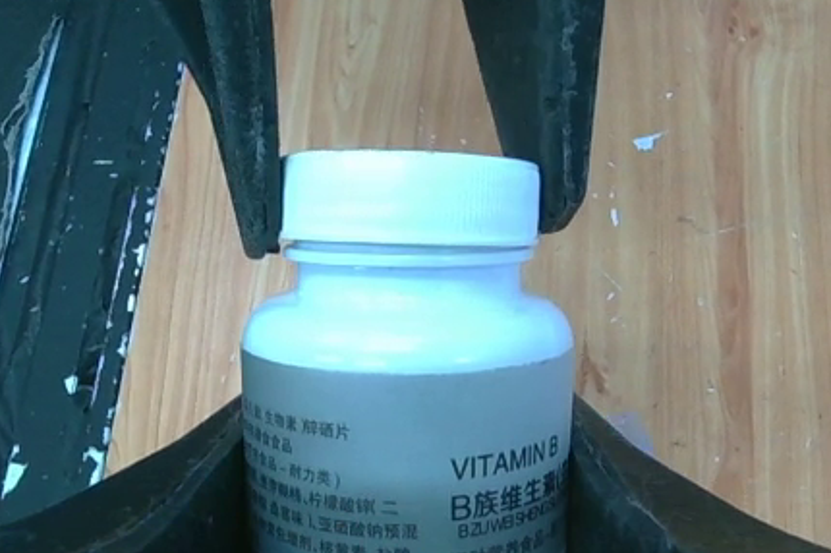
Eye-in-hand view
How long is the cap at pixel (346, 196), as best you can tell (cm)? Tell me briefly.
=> The actual length of the cap at pixel (346, 196) is close to 3.5 centimeters.
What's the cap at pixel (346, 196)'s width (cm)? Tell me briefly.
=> The real width of the cap at pixel (346, 196) is roughly 1.2 centimeters.
